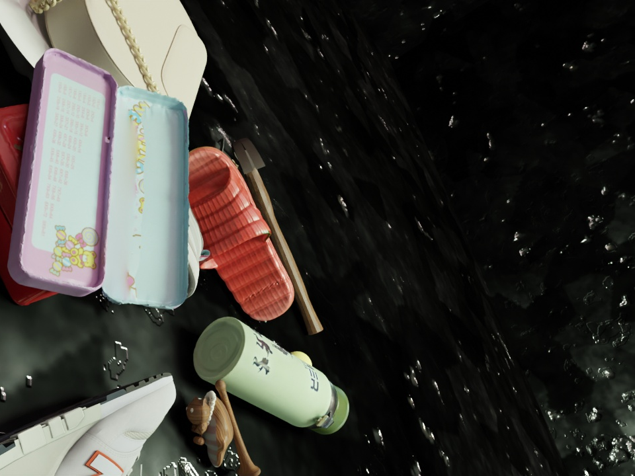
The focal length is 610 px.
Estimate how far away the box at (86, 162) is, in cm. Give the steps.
Opposite edges: (78, 57), (78, 297)
Actual size across the line of sight ≈ 20.4 cm
Apparent size = 297 - 57 = 240 px
Depth = focal length · actual size / apparent size = 610 · 20.4 / 240 = 51.9 cm
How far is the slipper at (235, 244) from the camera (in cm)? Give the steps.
Opposite edges: (196, 148), (266, 321)
Actual size across the line of sight ≈ 23.8 cm
Apparent size = √((266 - 196)² + (321 - 148)²) = 187 px
Depth = focal length · actual size / apparent size = 610 · 23.8 / 187 = 77.6 cm
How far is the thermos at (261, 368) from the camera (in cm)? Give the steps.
Opposite edges: (197, 339), (348, 417)
Actual size across the line of sight ≈ 20.4 cm
Apparent size = √((348 - 197)² + (417 - 339)²) = 170 px
Depth = focal length · actual size / apparent size = 610 · 20.4 / 170 = 73.2 cm
